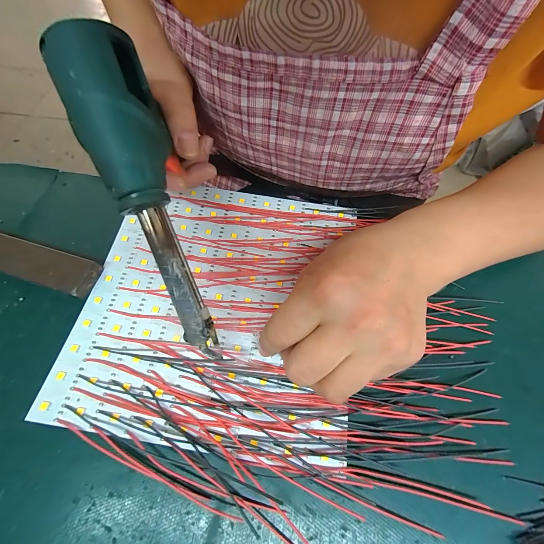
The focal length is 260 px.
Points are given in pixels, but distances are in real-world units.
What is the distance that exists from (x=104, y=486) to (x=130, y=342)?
8.8 centimetres

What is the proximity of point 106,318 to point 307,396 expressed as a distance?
16.6cm

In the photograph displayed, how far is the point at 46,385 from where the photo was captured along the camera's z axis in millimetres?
183

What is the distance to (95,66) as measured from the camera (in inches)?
4.78

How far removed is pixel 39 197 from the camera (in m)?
0.252

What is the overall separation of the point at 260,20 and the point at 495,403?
0.308 meters

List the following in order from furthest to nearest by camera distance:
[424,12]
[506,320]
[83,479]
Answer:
[506,320]
[83,479]
[424,12]

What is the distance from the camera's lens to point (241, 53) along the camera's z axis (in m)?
0.160

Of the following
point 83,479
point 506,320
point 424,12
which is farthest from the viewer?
point 506,320

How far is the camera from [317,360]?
0.452ft

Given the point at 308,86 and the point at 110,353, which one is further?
the point at 110,353

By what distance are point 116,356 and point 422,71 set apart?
272 mm

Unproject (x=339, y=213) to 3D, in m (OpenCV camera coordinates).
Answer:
(0.064, -0.056, 0.251)

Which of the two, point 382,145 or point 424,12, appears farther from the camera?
point 382,145

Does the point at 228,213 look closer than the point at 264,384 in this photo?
No

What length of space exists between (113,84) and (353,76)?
5.36 inches

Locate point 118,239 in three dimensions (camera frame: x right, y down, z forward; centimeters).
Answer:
(-13.8, -2.9, 23.7)

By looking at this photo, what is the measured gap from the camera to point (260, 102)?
7.37 inches

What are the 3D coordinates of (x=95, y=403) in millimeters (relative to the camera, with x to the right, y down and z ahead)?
(-120, 90, 180)

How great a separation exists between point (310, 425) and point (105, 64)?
235mm

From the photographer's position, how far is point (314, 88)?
17.1 cm

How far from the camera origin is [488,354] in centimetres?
20.7

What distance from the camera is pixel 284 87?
0.577ft
